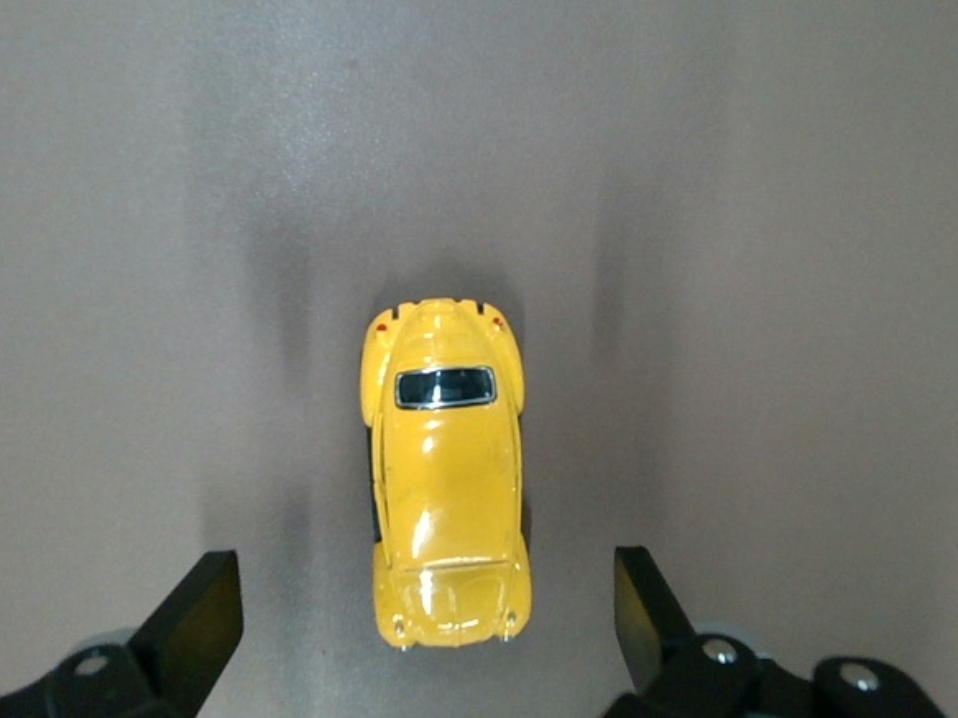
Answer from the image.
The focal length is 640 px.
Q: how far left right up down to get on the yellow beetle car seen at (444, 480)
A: right by 0.3cm / up by 1.5cm
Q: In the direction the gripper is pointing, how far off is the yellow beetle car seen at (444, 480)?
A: 1.4cm
